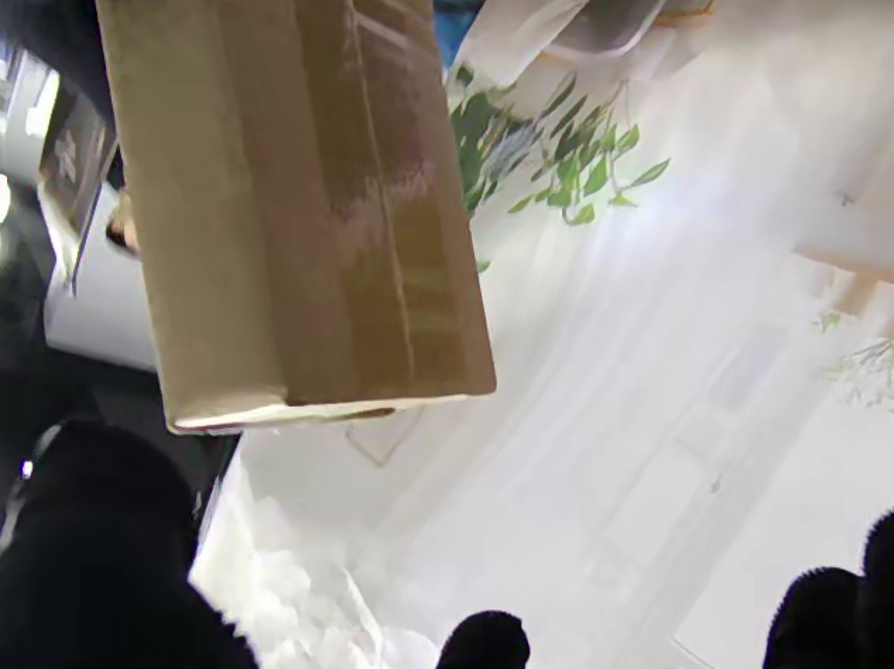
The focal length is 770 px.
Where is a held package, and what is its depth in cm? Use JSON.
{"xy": [291, 155], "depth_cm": 18.2}
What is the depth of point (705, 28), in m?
0.758
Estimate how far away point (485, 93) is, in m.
0.974
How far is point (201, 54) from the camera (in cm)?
17.2
